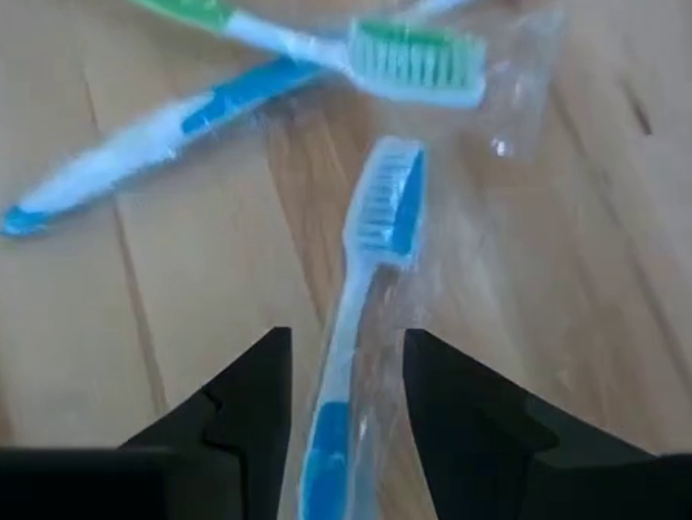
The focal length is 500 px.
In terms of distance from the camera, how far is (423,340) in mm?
100

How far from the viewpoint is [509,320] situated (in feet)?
0.41

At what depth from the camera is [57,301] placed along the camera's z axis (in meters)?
0.13

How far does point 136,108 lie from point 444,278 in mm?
97

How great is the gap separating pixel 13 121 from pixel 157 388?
91 millimetres

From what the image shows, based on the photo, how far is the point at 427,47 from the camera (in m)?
0.10

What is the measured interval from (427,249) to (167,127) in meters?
0.07

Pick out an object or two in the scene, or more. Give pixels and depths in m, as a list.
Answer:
- green-bristled toothbrush [401,53]: 0.105 m

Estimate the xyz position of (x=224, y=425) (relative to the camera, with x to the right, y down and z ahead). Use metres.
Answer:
(-0.016, 0.021, 0.063)

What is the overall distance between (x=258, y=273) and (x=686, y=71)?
11.9cm

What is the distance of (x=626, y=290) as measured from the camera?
0.409ft

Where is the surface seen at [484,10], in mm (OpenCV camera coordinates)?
(37, -67, 138)

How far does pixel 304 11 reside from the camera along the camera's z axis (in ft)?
0.46

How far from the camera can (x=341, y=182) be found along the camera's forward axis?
13.2cm

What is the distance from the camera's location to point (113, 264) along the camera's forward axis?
130 millimetres
